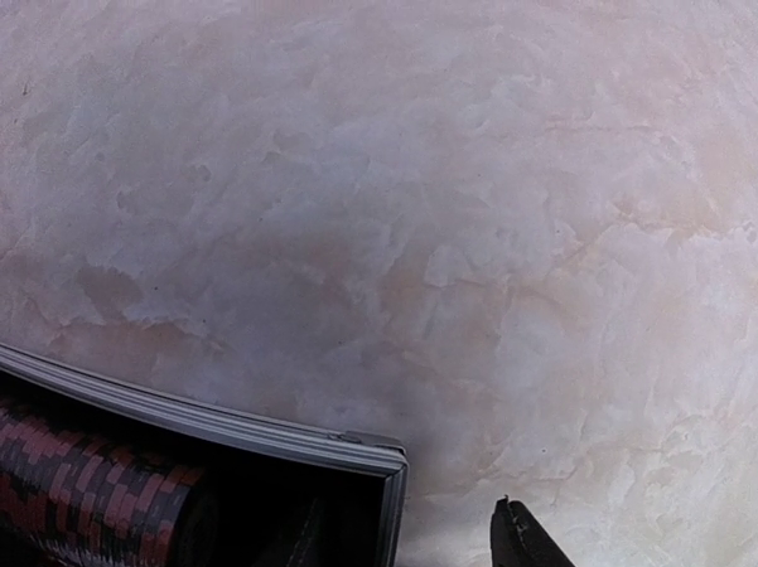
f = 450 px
**Question:** So is the chip roll at (87,504) left of the fingers, or right of them?
1: right 2: left
**Answer:** 2

